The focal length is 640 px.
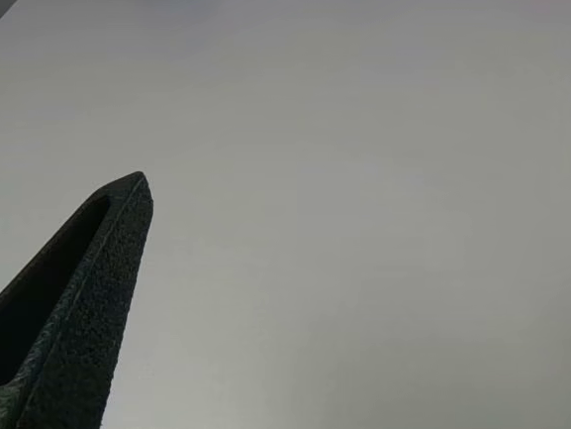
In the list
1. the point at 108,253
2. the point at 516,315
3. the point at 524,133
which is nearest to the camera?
the point at 108,253

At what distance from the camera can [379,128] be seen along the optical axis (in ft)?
1.115

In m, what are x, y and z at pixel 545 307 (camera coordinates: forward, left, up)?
(0.243, -0.103, -0.037)

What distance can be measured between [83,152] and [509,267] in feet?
0.753

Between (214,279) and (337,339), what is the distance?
6.2 cm

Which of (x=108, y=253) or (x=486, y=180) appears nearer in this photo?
(x=108, y=253)

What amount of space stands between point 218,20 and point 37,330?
393mm

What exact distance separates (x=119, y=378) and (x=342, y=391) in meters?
0.084

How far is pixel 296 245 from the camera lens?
0.286 meters

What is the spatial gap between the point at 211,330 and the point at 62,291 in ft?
0.545

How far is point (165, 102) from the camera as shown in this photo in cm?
38.1

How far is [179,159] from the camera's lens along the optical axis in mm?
341

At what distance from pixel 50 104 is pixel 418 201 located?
23.2 centimetres

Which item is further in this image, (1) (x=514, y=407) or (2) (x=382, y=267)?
(2) (x=382, y=267)

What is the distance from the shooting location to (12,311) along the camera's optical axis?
0.089 metres

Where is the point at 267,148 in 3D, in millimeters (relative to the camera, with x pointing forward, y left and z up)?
(339, 8, 35)

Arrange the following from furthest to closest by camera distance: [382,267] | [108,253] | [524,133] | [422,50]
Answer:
[422,50] → [524,133] → [382,267] → [108,253]

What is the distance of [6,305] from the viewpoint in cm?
8.9

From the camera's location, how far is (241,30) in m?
0.439

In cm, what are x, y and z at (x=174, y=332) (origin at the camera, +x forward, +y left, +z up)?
(26.0, 4.3, -4.7)

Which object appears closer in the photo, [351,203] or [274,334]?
[274,334]

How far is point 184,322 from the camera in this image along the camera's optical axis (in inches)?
10.33

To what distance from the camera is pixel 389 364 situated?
23.5cm
